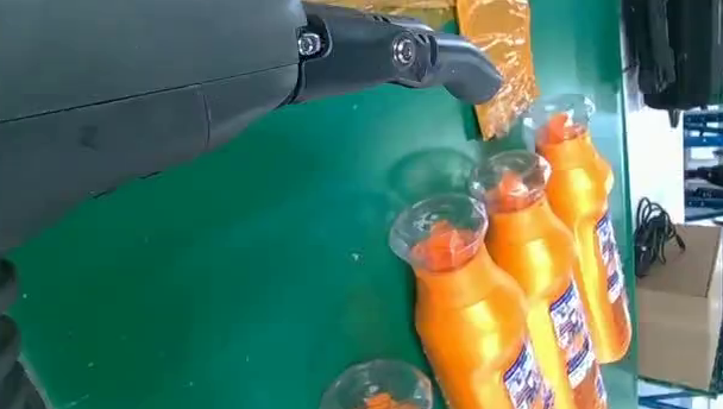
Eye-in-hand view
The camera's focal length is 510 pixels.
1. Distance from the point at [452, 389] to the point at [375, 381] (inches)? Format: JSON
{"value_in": 3}
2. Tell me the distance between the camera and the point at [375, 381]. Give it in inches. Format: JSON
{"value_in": 11}
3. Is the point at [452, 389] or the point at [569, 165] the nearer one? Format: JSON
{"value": "point at [452, 389]"}
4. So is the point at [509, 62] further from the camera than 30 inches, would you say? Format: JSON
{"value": false}
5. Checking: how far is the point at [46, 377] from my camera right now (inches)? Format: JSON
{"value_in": 7}
